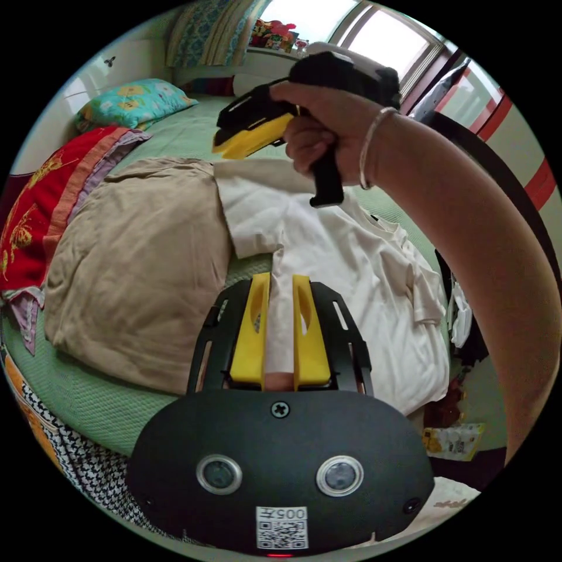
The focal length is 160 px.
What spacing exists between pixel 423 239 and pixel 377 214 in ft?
1.08

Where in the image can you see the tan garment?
(134,264)

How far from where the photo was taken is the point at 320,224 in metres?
0.36

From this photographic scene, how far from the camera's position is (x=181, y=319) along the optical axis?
0.19 meters

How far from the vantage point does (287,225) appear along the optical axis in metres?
0.33

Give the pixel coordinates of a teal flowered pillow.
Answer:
(128,102)

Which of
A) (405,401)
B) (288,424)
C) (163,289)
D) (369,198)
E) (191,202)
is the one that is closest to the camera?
(288,424)

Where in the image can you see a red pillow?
(36,216)

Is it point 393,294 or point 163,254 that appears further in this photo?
point 393,294

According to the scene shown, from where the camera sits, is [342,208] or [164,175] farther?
[342,208]

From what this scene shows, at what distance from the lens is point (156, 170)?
0.800ft

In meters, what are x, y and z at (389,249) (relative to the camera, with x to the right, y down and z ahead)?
(0.265, -0.086, 0.365)

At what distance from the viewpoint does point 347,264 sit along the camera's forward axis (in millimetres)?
342

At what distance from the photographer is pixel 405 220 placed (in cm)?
57.2

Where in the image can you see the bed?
[194,128]

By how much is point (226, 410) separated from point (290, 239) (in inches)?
11.95

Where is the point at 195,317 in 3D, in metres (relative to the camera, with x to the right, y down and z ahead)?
(-0.122, 0.045, 0.202)

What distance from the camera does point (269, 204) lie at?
333 mm

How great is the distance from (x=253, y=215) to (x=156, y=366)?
308 mm

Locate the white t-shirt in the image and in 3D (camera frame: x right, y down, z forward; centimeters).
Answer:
[352,275], at (14.5, -1.8, 33.6)

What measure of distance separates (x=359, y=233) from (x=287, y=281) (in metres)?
0.23

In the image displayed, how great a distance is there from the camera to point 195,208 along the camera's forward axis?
0.24m
